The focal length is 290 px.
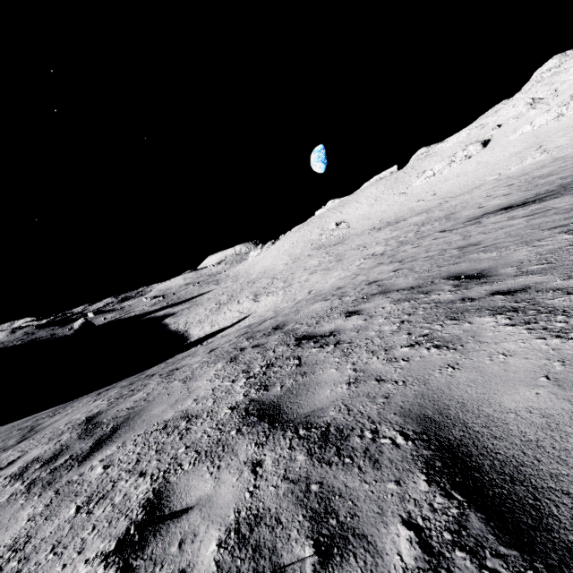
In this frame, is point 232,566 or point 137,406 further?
point 137,406

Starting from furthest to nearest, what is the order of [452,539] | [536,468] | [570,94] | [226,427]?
1. [570,94]
2. [226,427]
3. [536,468]
4. [452,539]

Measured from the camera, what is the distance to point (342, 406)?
7.60 ft

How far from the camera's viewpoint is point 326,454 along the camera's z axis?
6.07ft

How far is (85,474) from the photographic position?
9.54 ft

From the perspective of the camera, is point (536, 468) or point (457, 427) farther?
point (457, 427)

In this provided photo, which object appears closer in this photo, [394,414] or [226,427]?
[394,414]

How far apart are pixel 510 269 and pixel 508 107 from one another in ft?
229

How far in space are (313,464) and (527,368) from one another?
1.58 m

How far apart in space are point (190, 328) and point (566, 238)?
142 feet

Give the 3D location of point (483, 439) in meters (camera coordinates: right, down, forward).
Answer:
(1.06, 0.82, 1.54)

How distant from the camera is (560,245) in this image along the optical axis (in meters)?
4.47

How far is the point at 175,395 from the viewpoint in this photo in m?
4.41

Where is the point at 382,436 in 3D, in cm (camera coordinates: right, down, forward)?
(62, 96, 183)

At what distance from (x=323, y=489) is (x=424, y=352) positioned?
5.36 ft

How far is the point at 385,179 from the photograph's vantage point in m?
69.5

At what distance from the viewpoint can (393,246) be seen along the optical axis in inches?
910

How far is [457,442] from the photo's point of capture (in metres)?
1.58

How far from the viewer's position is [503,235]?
7.59 m

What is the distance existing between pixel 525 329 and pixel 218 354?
5434mm

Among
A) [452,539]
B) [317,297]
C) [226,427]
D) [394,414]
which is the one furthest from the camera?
[317,297]

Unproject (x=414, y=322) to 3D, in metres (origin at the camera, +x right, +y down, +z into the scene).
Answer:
(1.57, 0.45, 3.53)

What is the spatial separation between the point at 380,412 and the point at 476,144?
61.1 m
